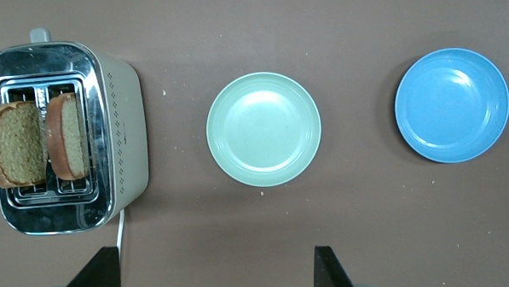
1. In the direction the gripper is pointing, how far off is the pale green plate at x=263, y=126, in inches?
Still 17.0 inches.
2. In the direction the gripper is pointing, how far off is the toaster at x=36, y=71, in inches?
Still 10.2 inches.
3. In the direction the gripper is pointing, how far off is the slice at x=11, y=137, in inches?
Still 9.2 inches.
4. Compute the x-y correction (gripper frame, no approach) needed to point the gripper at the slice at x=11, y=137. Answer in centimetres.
In the tool frame, pointing the fingers straight at the slice at x=11, y=137 calls for a shift of 26.4 centimetres to the left and 3.0 centimetres up.
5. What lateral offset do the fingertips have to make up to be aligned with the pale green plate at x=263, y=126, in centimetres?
Probably 5.4 centimetres to the right.
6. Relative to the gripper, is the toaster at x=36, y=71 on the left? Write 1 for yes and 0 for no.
1
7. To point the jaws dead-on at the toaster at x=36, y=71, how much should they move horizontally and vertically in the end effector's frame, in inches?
Move 9.7 inches to the left and 4.4 inches up.
